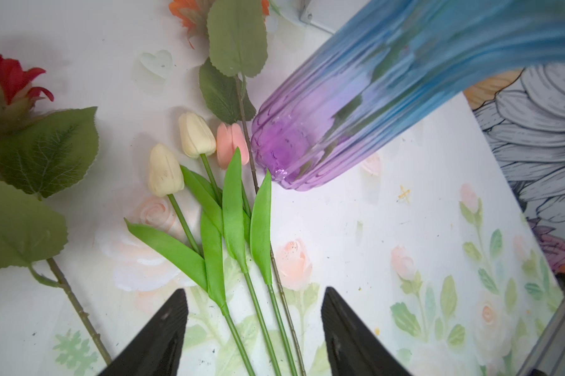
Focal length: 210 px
- How far would my fingertips travel in a straight line to get to the red flower at pixel 15,80?
1: 13.6 inches
2: 8.5 inches
- 2: 8.5 inches
- How far would my fingertips travel in a straight line to get to the vase?
1: 5.1 inches
2: 2.5 inches
- 1: 5.1 inches
- How far would my fingertips travel in a straight line to get to the green thorny stem at pixel 241,107?
1: 3.9 inches
2: 7.3 inches
- 2: 7.3 inches
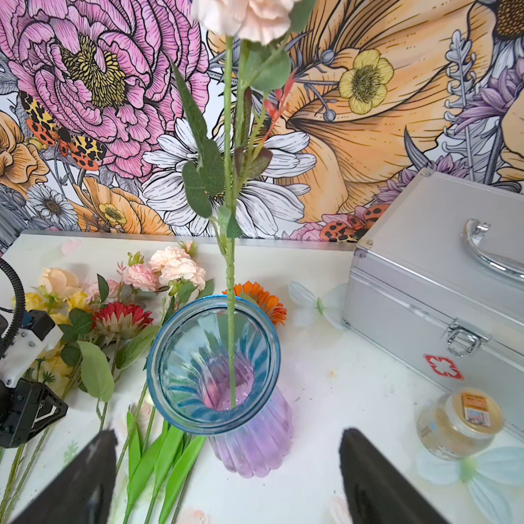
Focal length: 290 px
- How far would my fingertips travel in a straight line to get to the metal box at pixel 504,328?
1: 11.4 inches
2: 71.4 inches
3: 38.7 inches
4: 21.0 inches
- 1: 11.4 inches
- How far would my fingertips travel in a straight line to get to the vase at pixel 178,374?
1: 6.0 inches
2: 3.3 inches
- 1: 6.0 inches
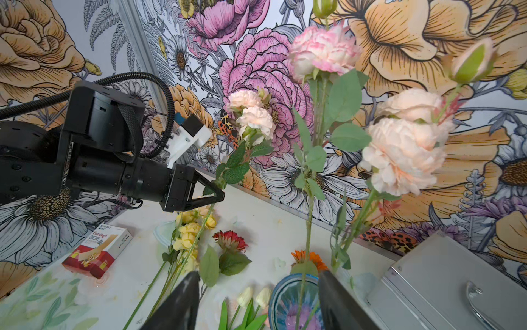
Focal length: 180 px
- How far would my fingertips travel in a straight line to get to the orange flower at pixel 299,256?
1: 11.7 inches
2: 24.0 inches
3: 8.2 inches
4: 16.8 inches
- 4: 16.8 inches
- How far would my fingertips travel in a straight line to get to the vase at pixel 286,292?
1: 8.7 inches
2: 15.5 inches
- 1: 8.7 inches
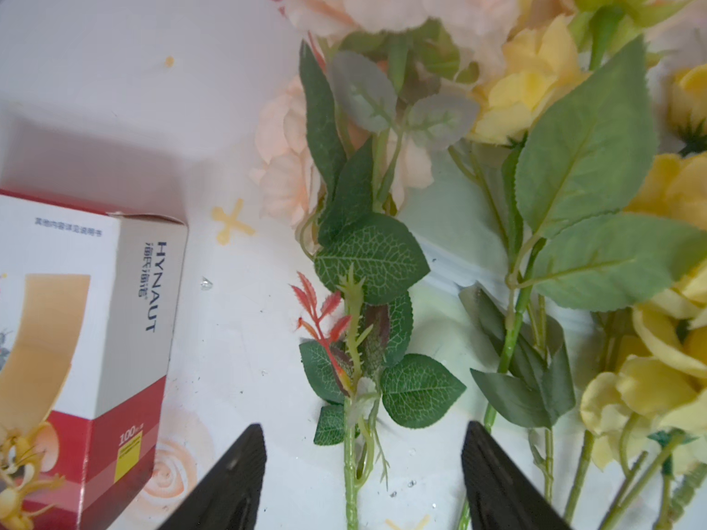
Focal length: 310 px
- How far would my fingertips travel in a straight line to get to the green thorny stem at pixel 516,307?
1: 3.6 inches
2: 1.8 inches
- 1: 3.6 inches
